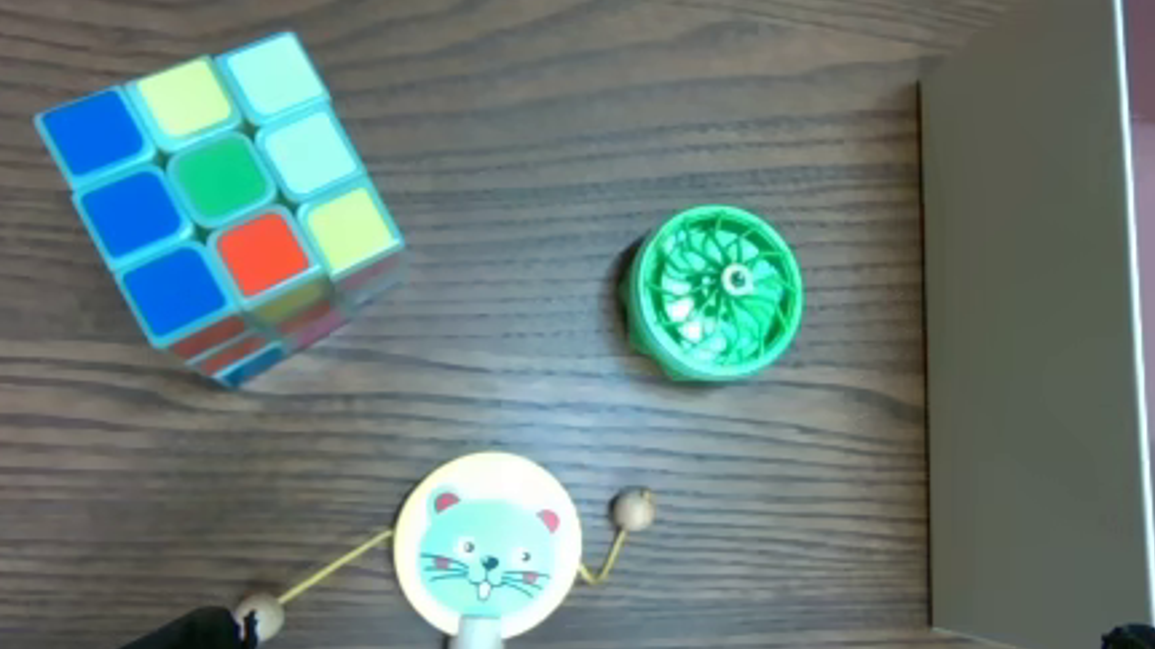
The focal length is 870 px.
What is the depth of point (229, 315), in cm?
18.3
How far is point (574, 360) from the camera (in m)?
0.261
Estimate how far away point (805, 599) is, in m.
0.270
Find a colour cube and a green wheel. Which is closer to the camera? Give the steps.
Colour cube: at (226, 205), depth ≈ 18.6 cm
Green wheel: at (719, 293), depth ≈ 25.2 cm
Depths: 18.6 < 25.2
Closer to the camera: colour cube
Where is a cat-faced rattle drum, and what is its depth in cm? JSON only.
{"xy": [489, 556], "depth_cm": 23.5}
